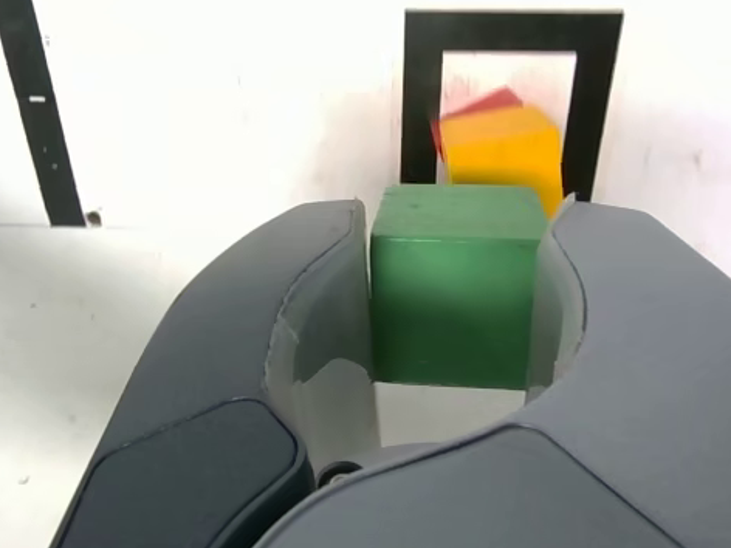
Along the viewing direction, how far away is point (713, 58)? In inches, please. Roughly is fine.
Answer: Close to 11 in.
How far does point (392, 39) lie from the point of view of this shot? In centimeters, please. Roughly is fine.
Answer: About 27 cm from the camera.
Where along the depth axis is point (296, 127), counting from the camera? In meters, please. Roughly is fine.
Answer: Close to 0.30 m.
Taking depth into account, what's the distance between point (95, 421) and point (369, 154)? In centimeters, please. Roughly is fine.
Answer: The distance is about 25 cm.
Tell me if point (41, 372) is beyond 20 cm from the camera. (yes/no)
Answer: yes
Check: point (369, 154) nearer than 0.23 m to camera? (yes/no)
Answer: no
